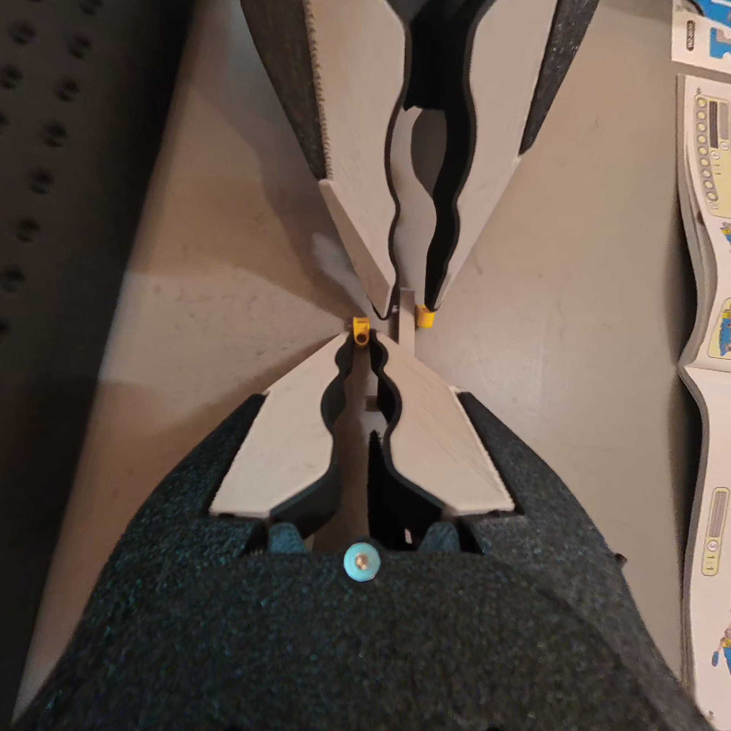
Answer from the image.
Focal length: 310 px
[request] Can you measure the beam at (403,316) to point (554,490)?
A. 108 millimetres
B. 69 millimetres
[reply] A
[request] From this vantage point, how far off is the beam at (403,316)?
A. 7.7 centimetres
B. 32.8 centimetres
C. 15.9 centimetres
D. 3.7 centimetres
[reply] C
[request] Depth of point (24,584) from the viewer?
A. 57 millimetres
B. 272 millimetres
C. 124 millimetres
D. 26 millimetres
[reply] C
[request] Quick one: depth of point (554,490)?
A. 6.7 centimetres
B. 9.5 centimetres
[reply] A
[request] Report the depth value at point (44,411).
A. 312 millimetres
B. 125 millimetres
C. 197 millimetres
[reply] B
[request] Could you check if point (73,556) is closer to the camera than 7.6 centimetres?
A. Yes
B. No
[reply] B
